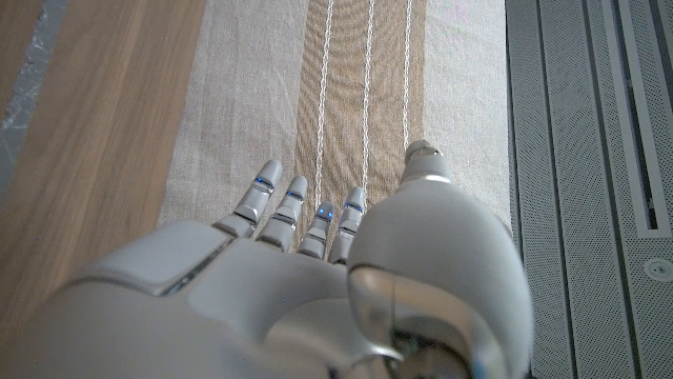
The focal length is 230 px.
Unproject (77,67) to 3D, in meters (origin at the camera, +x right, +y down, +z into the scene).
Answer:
(-0.261, -0.119, 0.232)

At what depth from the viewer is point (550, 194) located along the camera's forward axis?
1144 mm

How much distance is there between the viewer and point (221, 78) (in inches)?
19.43

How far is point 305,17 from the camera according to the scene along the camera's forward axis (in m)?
0.560

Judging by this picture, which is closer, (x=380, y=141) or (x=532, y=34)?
(x=380, y=141)

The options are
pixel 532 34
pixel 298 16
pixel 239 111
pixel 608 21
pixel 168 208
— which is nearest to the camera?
pixel 168 208

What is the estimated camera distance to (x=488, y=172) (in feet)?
2.092

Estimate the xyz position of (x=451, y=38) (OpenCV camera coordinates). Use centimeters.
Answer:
(31.7, -42.0, 67.0)

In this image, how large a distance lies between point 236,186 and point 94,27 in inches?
10.70

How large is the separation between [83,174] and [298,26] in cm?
49.2

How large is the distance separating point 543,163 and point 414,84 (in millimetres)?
1015

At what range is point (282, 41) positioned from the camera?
53.8 centimetres

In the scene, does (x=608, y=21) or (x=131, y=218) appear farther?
(x=608, y=21)

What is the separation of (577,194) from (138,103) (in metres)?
1.542

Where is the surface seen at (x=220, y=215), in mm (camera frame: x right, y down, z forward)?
(-234, 32, 454)

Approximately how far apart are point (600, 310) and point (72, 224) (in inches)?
61.58

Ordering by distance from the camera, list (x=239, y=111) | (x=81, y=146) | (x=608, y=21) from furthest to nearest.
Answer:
1. (x=608, y=21)
2. (x=239, y=111)
3. (x=81, y=146)

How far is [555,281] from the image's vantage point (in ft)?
3.579

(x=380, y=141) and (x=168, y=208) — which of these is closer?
(x=168, y=208)

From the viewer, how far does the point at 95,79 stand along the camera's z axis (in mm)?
255

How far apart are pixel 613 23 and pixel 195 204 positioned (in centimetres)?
170.6

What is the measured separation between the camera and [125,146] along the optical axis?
315 mm

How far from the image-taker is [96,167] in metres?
0.271
